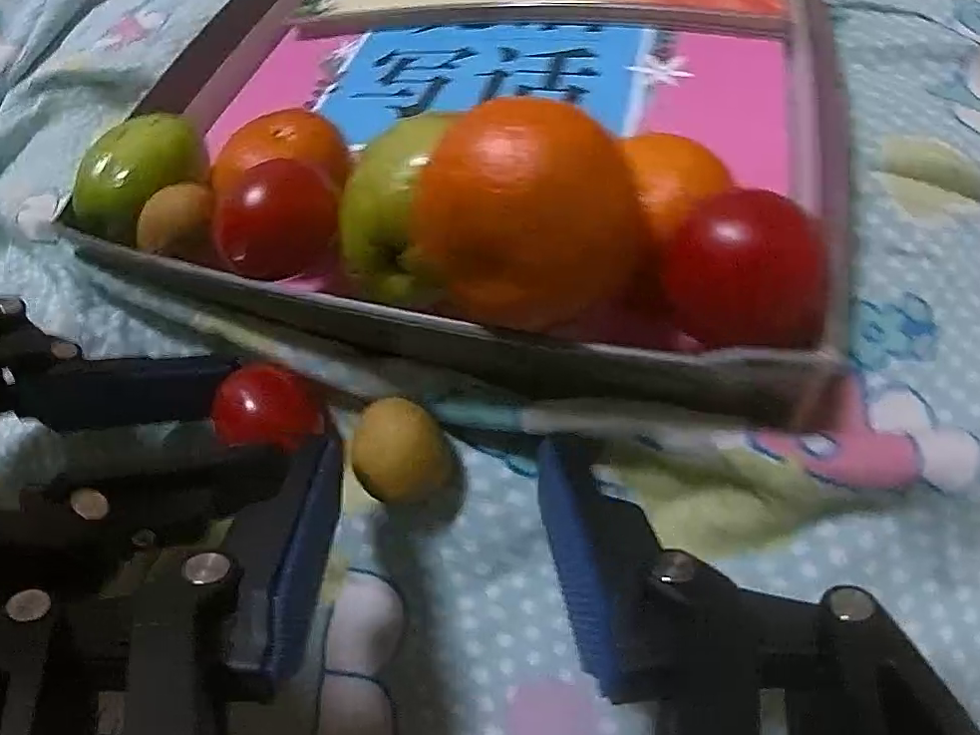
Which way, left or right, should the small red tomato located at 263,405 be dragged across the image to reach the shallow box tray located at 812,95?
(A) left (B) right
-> (B)
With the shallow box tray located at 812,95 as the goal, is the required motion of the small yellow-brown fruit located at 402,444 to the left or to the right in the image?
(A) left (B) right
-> (B)
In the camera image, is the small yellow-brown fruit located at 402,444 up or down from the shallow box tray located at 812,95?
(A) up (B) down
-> (B)
